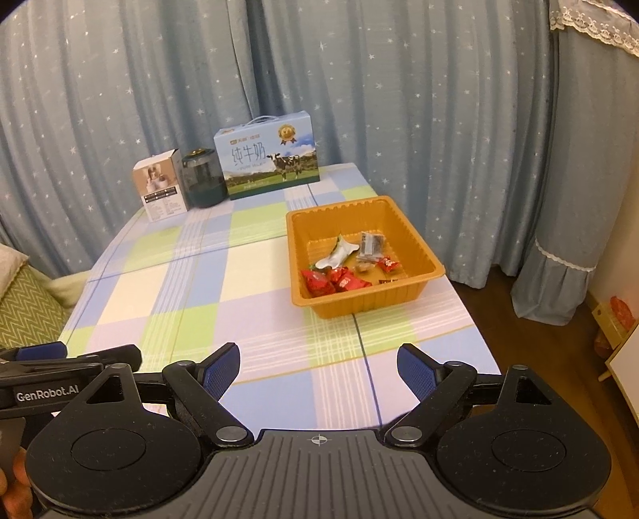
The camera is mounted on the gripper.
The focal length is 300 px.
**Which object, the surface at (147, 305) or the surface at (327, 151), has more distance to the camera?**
surface at (327, 151)

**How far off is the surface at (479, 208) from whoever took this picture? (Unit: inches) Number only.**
47.1

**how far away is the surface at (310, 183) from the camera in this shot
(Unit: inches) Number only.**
34.0

